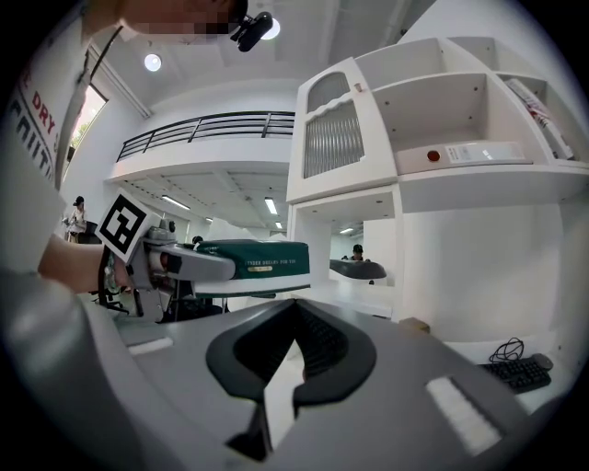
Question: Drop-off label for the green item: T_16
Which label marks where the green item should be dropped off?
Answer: T_16

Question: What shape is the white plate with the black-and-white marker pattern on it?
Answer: Square

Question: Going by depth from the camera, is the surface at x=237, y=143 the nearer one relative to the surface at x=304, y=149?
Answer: no

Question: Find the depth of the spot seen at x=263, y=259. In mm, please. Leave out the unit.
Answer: 165

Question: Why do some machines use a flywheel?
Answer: A flywheel stores rotational energy and helps keep the machine's speed steady.

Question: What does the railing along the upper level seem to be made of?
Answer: It seems to be made of dark-painted metal.

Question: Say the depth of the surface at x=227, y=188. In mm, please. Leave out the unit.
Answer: 2918

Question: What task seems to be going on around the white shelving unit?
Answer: Moving or shelving items with hand-held grippers

